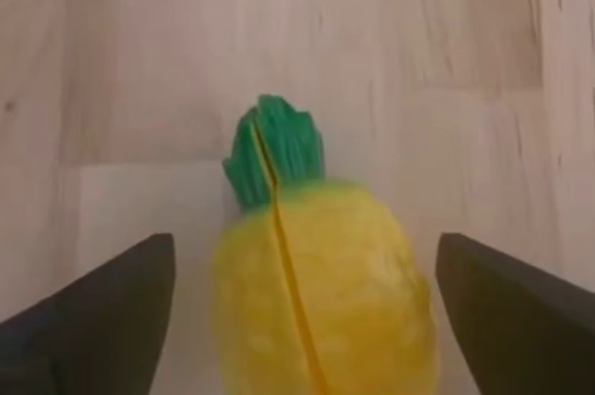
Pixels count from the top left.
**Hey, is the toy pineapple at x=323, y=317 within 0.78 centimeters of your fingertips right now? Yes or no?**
No.

